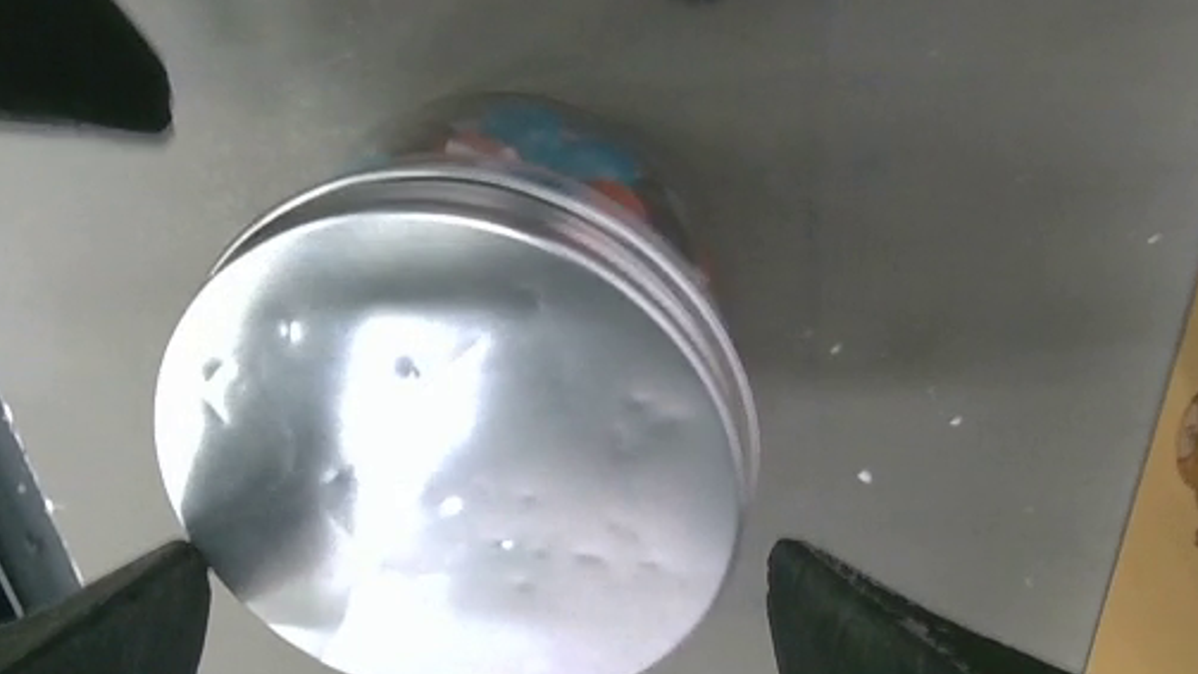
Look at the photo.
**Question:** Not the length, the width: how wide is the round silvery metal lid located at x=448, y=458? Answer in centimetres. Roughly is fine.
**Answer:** about 8 cm

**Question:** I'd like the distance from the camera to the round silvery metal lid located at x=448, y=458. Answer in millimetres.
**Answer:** about 123 mm

